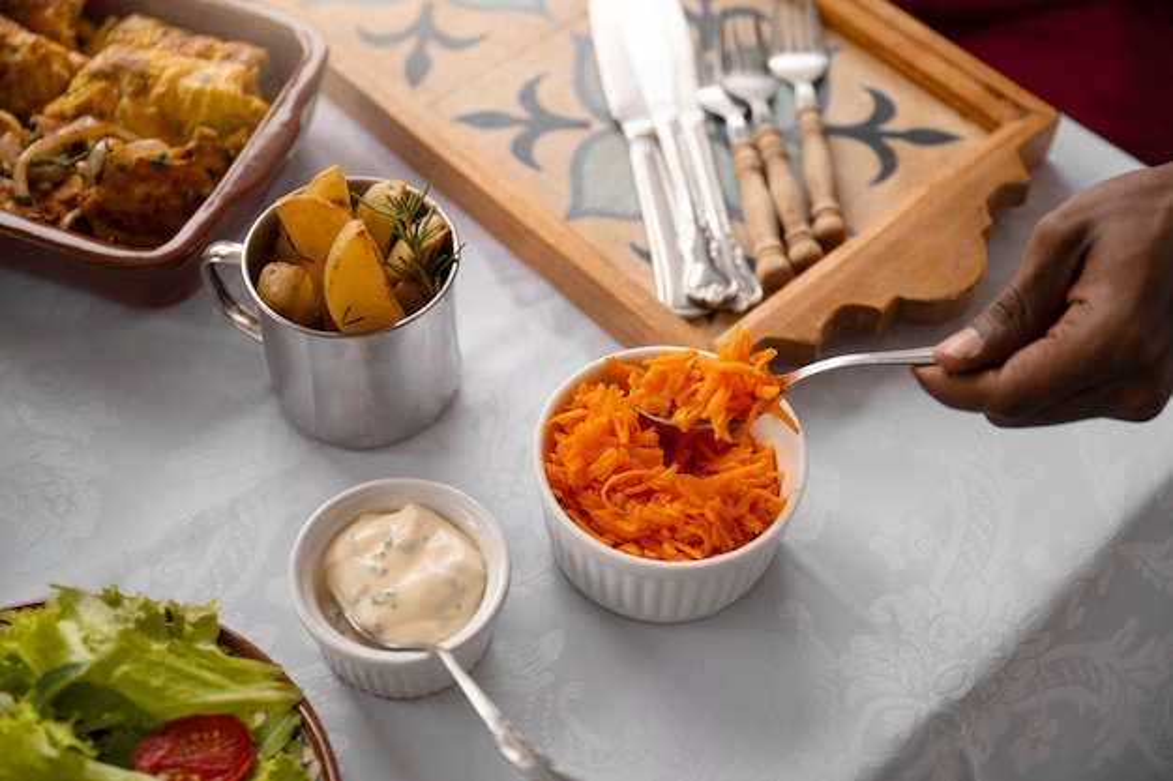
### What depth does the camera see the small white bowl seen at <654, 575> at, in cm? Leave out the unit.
67.5

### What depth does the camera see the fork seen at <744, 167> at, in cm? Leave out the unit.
84.4

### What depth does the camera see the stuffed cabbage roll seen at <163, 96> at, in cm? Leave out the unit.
81.0

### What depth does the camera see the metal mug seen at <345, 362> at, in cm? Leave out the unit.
71.6

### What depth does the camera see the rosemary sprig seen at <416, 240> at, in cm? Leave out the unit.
71.8

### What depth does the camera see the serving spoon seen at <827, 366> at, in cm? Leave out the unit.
71.9

